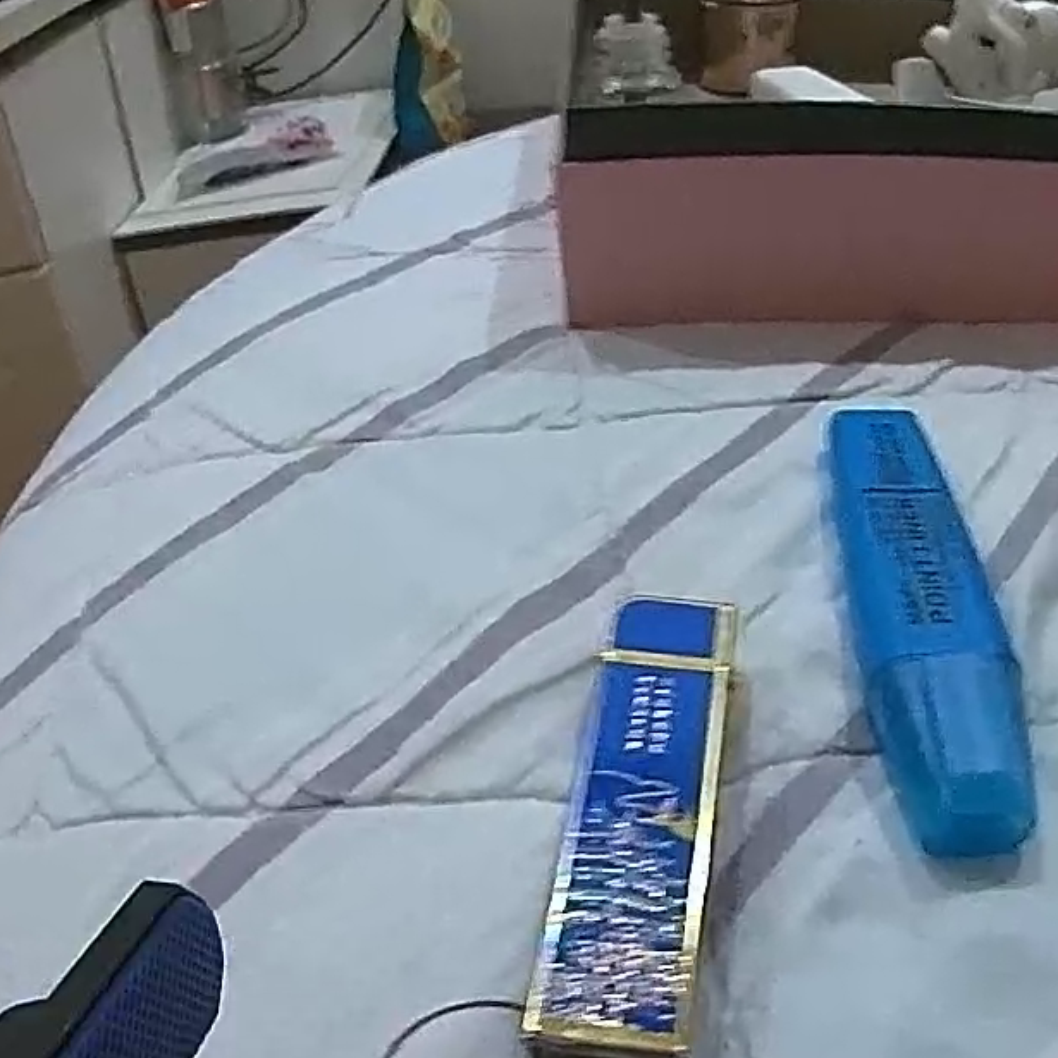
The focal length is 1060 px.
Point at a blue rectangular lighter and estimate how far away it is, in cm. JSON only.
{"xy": [635, 838], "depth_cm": 13.8}
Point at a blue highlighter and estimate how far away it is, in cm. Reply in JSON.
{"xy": [928, 632], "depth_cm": 16.3}
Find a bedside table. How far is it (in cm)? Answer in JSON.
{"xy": [248, 193], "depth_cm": 104.5}
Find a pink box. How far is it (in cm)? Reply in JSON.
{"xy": [1005, 245], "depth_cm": 25.0}
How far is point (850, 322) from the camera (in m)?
0.260
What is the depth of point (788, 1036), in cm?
12.7
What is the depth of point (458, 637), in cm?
18.1
